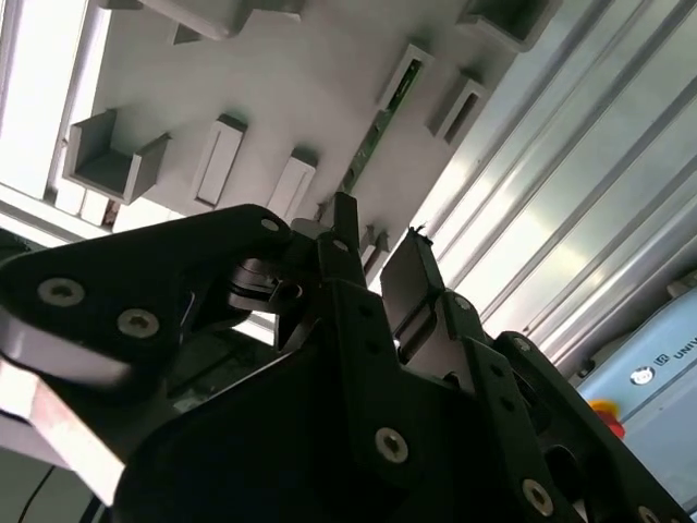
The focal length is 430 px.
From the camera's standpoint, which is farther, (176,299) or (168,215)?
(168,215)

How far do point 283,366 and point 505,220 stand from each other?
256 mm

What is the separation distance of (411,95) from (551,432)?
7.92 inches

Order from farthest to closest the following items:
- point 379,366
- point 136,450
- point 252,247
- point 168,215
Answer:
point 168,215
point 252,247
point 379,366
point 136,450

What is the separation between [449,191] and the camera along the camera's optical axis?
11.31 inches

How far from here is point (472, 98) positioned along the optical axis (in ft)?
0.761

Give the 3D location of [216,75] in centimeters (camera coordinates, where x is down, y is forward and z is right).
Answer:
(-10.4, 24.4, -7.4)

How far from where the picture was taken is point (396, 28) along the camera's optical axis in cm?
23.2

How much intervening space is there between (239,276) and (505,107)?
21.9cm

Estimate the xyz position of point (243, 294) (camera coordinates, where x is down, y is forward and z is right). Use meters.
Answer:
(0.009, 0.107, -0.026)

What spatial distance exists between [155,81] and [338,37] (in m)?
0.108

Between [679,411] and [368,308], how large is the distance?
374 millimetres

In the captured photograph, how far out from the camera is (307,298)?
0.362 ft

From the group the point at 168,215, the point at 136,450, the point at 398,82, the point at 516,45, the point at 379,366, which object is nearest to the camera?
the point at 136,450

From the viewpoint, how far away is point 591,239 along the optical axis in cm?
30.4

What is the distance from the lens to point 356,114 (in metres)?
0.254

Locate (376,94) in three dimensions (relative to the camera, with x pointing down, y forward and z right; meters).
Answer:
(-0.095, 0.249, 0.017)

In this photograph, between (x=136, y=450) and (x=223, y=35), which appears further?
(x=223, y=35)

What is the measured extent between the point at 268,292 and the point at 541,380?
7.2cm

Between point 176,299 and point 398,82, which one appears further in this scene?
point 398,82

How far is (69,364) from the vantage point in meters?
0.061

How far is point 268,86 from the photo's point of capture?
0.810 ft

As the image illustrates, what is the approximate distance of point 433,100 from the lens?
0.250 meters
